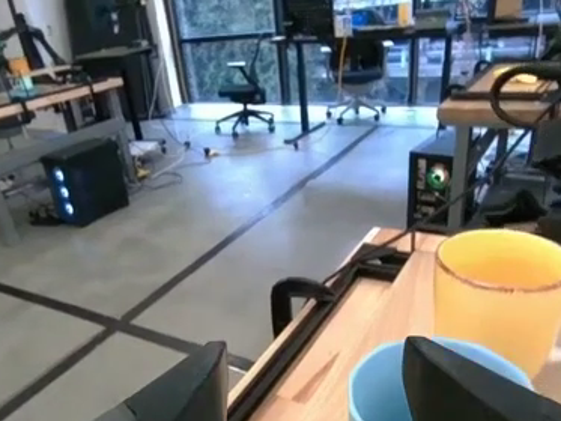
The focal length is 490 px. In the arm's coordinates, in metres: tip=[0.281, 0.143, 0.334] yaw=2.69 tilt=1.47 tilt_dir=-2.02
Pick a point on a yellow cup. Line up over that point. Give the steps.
Yellow cup: pixel (485, 299)
Spot straight below the gripper: below the picture
Error right in the picture ≈ 0.110 m
Error up in the picture ≈ 0.159 m
Picture right, in the arm's axes = (cos(yaw), sin(yaw)) = (cos(2.69), sin(2.69)) = (-0.900, 0.436)
Picture up, in the arm's axes = (-sin(yaw), cos(yaw)) = (-0.436, -0.900)
Move = error right · picture right + error up · picture up = 0.110 · (-0.900, 0.436) + 0.159 · (-0.436, -0.900) = (-0.168, -0.095) m
New position = tip + move = (0.281, 0.143) + (-0.168, -0.095) = (0.113, 0.048) m
Length of the move = √((-0.168)² + (-0.095)²) = 0.193 m
Lined up to begin with (within 0.02 m)? 0.193 ≥ 0.02, so no
